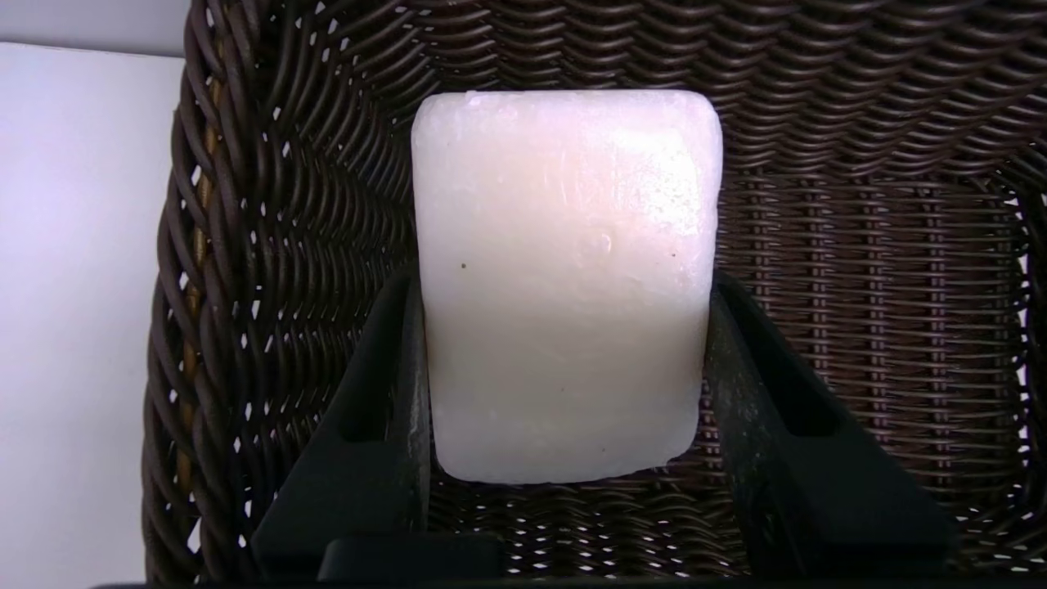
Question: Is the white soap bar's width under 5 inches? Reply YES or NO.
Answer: YES.

